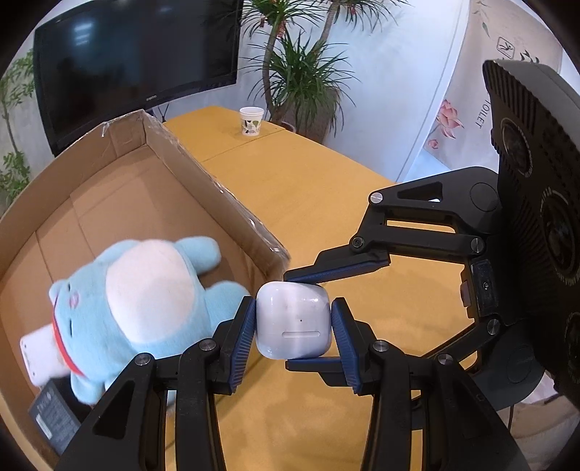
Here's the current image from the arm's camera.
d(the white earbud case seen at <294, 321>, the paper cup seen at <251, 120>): 61 cm
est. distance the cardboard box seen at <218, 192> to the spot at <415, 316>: 34 cm
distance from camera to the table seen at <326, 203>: 45 cm
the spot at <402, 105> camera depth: 129 cm
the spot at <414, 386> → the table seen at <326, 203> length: 41 cm
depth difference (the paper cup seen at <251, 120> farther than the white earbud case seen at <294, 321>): 45 cm
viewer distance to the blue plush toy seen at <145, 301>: 16 cm
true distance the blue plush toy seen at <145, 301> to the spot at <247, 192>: 32 cm
